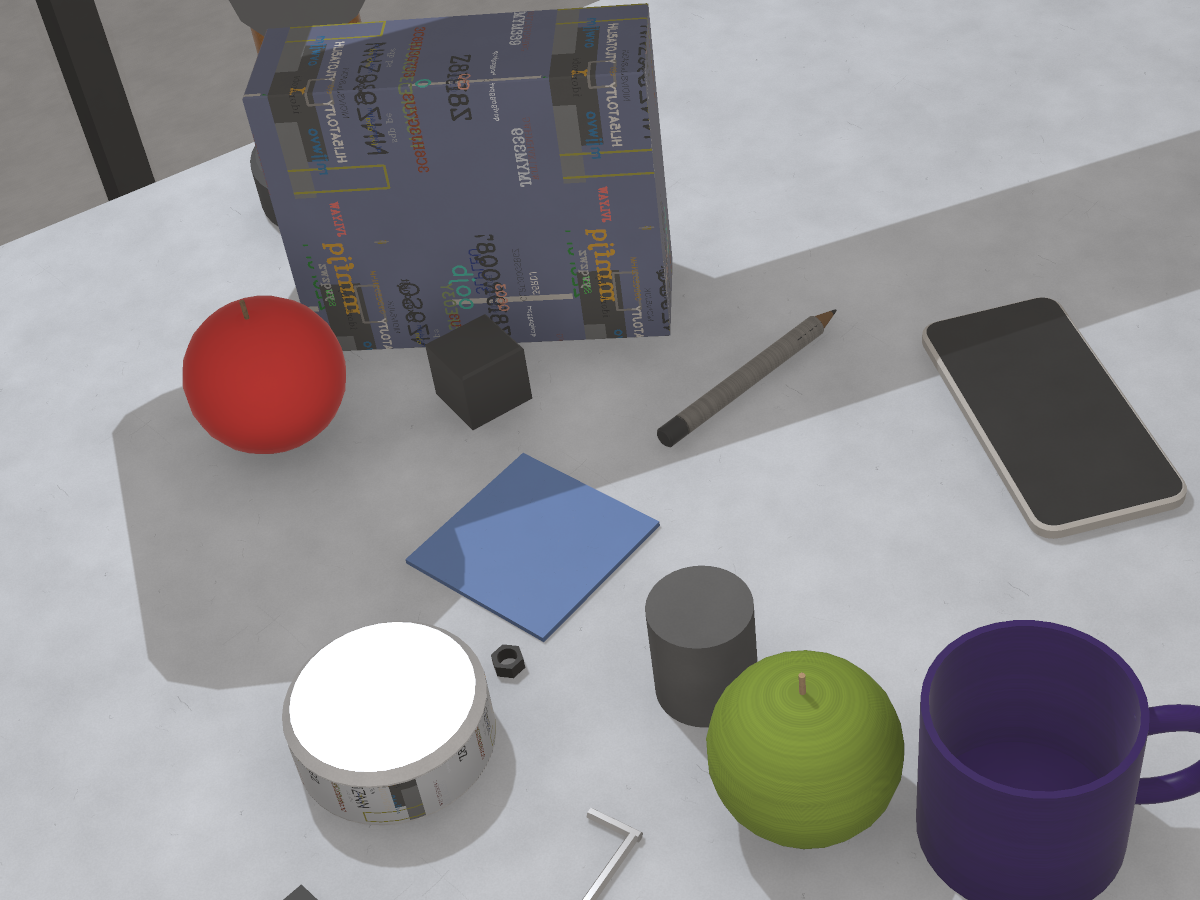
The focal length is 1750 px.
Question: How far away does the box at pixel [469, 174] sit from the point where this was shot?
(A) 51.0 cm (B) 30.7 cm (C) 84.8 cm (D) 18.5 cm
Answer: C

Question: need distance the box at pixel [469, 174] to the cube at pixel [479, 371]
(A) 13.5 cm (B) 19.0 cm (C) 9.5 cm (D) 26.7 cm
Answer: C

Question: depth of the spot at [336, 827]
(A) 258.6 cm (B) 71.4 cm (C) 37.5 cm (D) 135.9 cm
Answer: B

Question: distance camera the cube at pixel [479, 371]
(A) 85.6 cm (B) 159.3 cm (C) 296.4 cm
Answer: A

